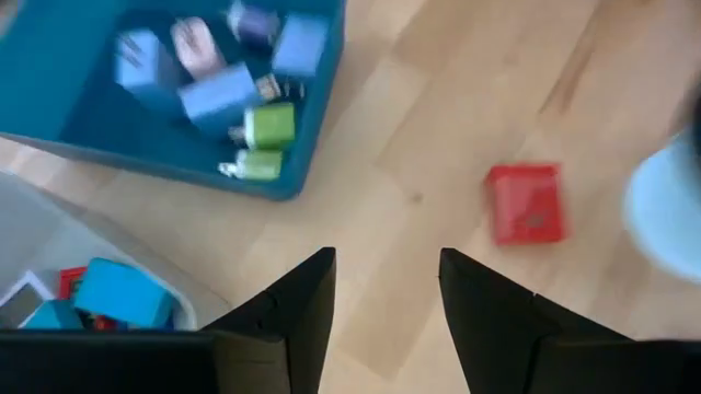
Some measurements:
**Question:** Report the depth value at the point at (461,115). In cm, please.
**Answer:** ~30.4 cm

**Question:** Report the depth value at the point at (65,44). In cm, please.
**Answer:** ~30.9 cm

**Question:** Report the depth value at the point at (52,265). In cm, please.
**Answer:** ~27.5 cm

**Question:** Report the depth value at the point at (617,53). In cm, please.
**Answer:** ~31.2 cm

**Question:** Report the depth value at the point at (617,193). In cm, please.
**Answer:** ~27.6 cm

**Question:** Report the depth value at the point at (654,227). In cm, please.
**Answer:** ~26.2 cm

